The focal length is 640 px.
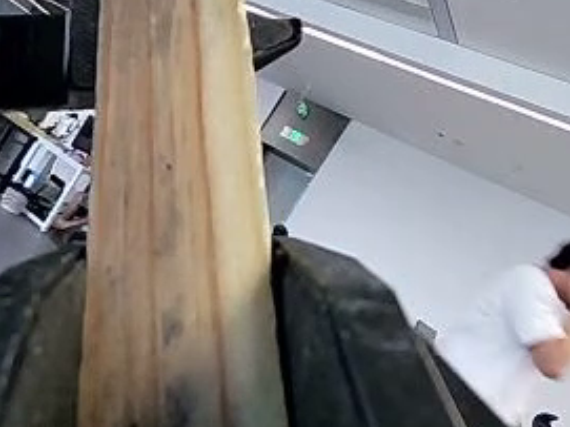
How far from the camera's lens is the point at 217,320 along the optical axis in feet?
0.280

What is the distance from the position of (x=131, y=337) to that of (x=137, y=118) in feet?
0.125

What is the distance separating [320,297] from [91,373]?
0.104 feet

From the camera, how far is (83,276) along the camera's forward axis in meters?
0.088

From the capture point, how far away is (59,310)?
0.078 m

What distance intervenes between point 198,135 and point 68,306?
1.39 inches

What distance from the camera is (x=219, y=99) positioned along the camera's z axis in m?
0.105

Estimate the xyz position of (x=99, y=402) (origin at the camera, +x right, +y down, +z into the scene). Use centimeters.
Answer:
(-2.4, 2.4, 8.0)

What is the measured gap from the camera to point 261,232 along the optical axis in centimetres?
9.4

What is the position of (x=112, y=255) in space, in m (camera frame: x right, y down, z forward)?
(-0.025, 0.006, 0.091)

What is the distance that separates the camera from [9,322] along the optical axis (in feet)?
0.226

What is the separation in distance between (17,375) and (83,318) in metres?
0.022

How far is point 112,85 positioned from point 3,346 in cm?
5.5

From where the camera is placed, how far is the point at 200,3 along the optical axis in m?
0.113

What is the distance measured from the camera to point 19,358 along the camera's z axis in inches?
2.54

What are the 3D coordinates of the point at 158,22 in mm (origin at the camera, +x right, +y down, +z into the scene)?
(-23, -34, 111)

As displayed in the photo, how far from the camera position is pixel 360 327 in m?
0.072
